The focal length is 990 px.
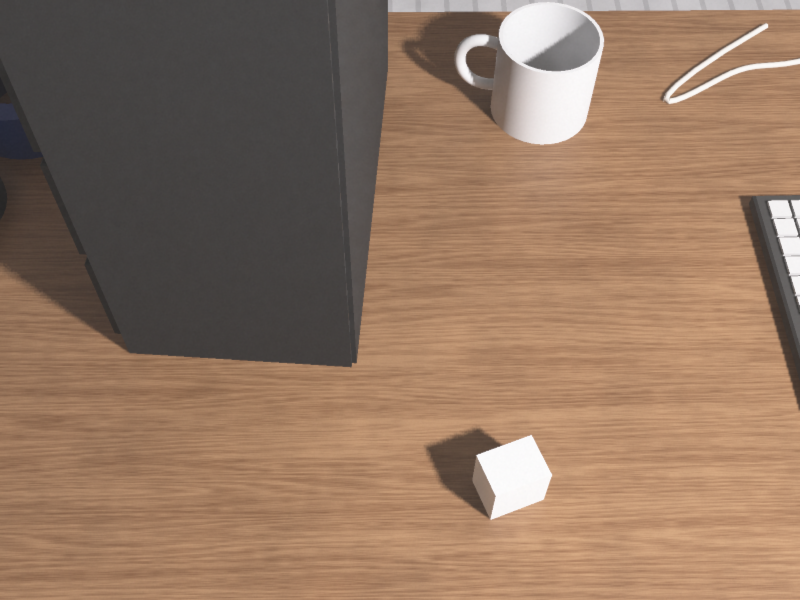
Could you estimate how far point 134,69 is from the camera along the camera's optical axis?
19.73 inches

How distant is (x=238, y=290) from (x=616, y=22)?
0.51 m

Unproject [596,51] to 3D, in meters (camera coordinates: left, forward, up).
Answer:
(-0.167, 0.837, 0.211)

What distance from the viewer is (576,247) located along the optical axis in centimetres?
80.6

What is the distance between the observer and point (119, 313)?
70.0 cm

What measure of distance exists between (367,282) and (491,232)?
0.11 meters

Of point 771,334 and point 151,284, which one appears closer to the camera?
point 151,284

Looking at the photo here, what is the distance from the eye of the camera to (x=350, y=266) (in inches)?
25.16

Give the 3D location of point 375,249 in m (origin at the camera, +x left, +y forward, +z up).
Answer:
(0.020, 0.803, 0.041)

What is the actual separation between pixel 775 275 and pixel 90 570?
0.55 m

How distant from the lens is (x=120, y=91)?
515 millimetres

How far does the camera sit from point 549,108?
0.83 metres

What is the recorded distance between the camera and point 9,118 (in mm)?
815

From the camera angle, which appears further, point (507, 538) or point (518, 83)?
point (518, 83)

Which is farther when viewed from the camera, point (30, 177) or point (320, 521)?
point (30, 177)

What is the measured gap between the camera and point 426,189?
839 millimetres

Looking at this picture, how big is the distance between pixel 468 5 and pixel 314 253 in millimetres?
1400
